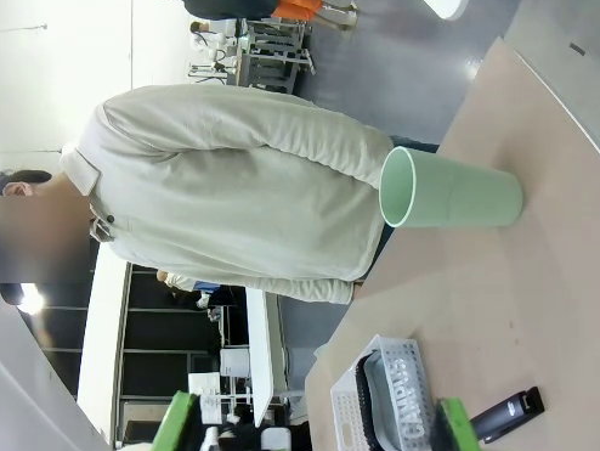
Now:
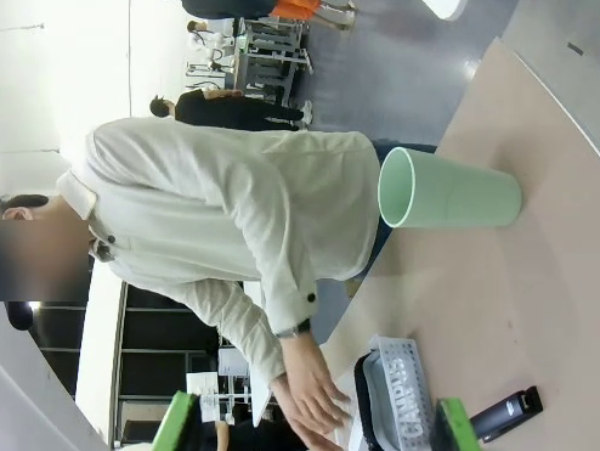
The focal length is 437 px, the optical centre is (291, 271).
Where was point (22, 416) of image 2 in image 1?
[23, 416]
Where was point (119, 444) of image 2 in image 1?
[121, 444]
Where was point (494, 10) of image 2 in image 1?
[496, 11]
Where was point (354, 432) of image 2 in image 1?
[355, 432]
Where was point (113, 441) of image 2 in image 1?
[115, 442]
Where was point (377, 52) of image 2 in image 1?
[379, 53]
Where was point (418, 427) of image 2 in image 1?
[419, 427]
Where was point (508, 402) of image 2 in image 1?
[509, 403]
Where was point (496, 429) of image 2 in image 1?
[497, 430]
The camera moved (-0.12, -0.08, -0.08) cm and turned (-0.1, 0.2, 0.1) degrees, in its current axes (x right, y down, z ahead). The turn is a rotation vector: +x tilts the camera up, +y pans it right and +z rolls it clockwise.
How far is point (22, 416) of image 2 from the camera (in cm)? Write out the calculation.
In image 1: (23, 416)
Lens distortion: too large to triangulate
Depth: about 264.4 cm
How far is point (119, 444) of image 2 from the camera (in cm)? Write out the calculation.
In image 1: (121, 444)
Lens distortion: too large to triangulate
Depth: about 551.6 cm
